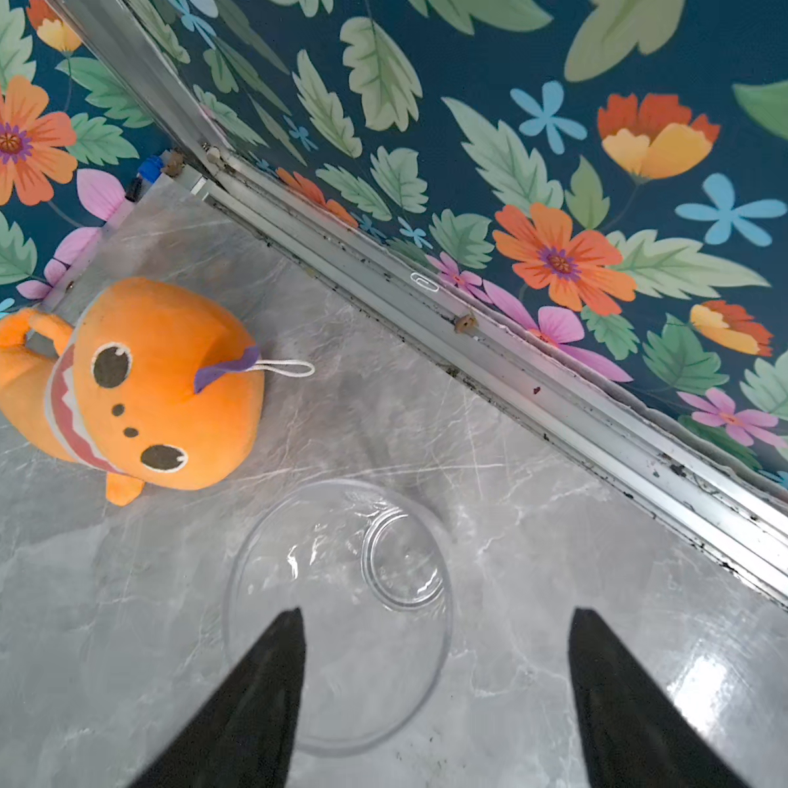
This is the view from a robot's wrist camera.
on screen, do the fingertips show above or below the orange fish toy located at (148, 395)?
below
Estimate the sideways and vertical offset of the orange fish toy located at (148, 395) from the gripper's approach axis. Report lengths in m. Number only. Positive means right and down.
(-0.148, 0.022)
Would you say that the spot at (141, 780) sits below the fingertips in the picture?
yes
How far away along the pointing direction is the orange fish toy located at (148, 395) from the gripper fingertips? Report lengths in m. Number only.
0.145
